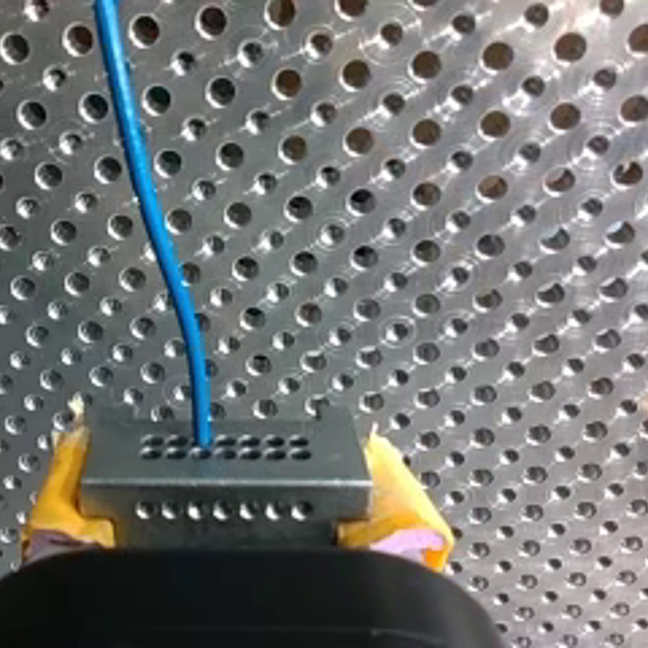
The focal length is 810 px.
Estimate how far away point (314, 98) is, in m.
0.246
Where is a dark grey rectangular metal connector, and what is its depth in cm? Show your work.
Location: (263, 490)
Edges: (82, 479), (368, 476)
Size in pixels = √((368 − 82)² + (479 − 476)²) = 286 px
Actual size ≈ 4.2 cm
Distance = focal length × actual size ÷ size in pixels = 810 × 4.2 ÷ 286 = 11.9 cm
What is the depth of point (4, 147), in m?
0.263
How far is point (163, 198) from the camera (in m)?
0.268
